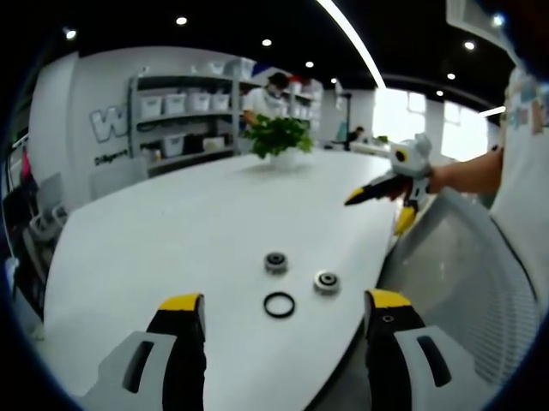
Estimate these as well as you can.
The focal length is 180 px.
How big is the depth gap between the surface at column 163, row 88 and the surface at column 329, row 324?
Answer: That's about 59.6 inches.
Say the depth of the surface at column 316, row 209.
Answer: Approximately 20.7 inches.
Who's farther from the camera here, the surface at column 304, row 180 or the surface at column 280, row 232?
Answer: The surface at column 304, row 180 is the more distant one.
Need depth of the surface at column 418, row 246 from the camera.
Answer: I'd say 10.4 inches.
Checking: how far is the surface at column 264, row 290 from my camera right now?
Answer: The depth is 10.5 inches.
